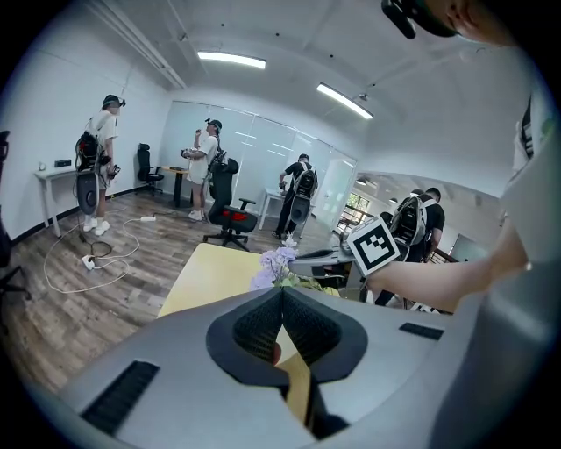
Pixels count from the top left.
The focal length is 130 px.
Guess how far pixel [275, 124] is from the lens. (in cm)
311.0 cm
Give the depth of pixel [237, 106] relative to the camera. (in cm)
272.7 cm
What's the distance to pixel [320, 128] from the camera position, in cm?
333.3 cm
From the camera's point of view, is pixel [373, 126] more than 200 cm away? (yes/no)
yes
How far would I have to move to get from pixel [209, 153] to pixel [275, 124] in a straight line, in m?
2.182 m
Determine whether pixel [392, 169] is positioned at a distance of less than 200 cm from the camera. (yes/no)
no
